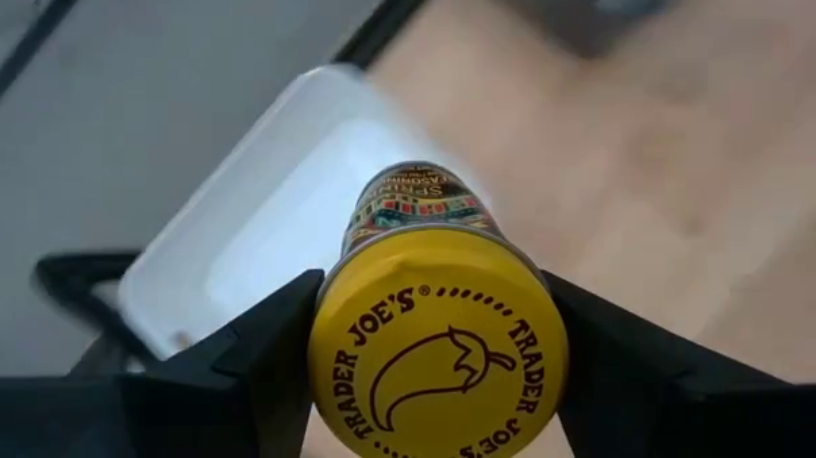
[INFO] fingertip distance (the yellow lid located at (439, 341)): 3.5 centimeters
